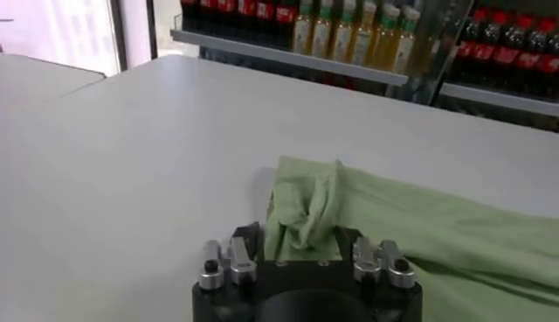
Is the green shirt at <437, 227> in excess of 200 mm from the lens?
Yes.
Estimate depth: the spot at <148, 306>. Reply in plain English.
183 mm or so.
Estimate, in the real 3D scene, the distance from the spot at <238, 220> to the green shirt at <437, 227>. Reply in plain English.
Straight line: 176 mm.
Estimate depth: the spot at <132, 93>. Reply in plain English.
439 mm or so.
